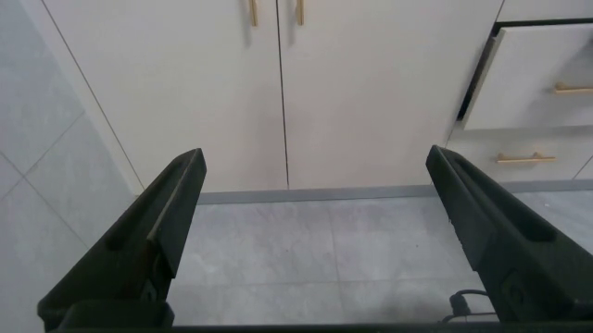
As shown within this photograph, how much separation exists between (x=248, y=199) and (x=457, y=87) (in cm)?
66.3

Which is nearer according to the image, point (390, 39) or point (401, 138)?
point (390, 39)

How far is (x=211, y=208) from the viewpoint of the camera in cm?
98.4

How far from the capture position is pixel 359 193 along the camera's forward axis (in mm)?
982

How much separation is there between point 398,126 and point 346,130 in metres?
0.126

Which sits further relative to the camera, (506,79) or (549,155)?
(549,155)

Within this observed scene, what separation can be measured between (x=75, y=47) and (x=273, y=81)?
0.382 metres

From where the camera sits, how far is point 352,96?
663 millimetres

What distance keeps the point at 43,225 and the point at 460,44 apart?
2.828 feet

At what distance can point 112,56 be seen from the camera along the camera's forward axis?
58.7 centimetres

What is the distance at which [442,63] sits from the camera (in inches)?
24.19

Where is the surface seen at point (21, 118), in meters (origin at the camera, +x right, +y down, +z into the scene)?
(-0.470, -0.090, 0.520)

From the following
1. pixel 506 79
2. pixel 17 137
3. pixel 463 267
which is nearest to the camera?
pixel 17 137

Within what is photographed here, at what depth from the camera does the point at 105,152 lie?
0.736 m

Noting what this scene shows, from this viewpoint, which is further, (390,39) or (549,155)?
(549,155)

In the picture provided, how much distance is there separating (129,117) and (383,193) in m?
0.752

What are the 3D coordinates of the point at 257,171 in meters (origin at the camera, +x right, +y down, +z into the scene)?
(-0.100, 0.002, 0.817)

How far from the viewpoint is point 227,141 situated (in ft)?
2.431

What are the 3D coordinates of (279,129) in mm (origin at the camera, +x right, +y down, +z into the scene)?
(-35, -100, 719)

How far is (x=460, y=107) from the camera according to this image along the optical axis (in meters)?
0.701

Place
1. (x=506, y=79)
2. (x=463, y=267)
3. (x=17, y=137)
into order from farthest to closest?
(x=463, y=267) > (x=506, y=79) > (x=17, y=137)

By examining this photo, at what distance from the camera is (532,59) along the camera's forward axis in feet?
2.015

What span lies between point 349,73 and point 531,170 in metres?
0.633
